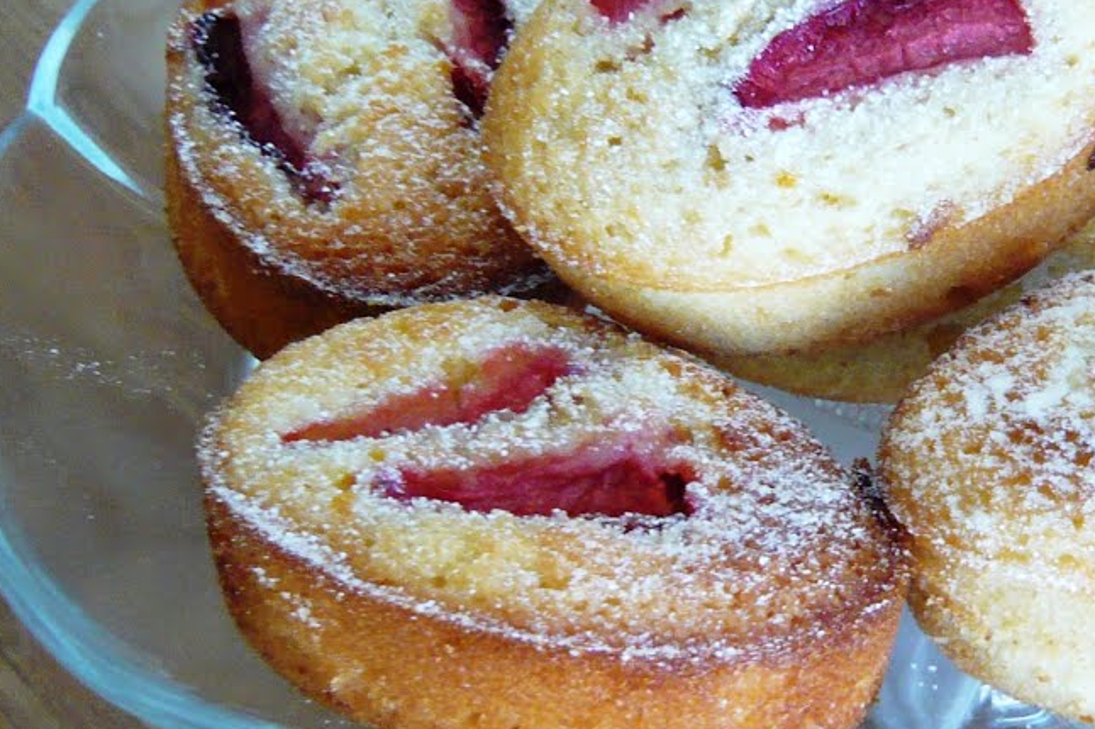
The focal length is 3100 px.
Lengthwise, the strawberry slice near (556, 485) comes in at around 3.6 centimeters.
